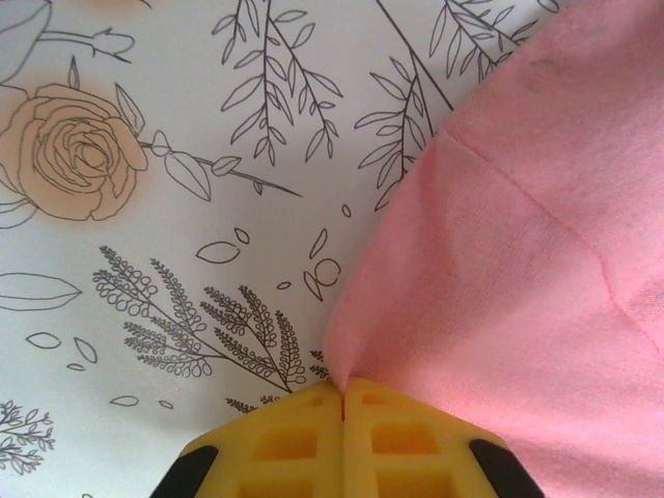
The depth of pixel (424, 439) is 70 mm.
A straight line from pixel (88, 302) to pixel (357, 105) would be 70 mm long.
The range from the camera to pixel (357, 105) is 83 mm.
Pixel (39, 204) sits 81 mm from the camera.
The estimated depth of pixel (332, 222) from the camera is 87 mm.
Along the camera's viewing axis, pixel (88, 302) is 85 mm out.
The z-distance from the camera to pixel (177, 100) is 80 mm.
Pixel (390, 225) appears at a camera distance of 87 mm.
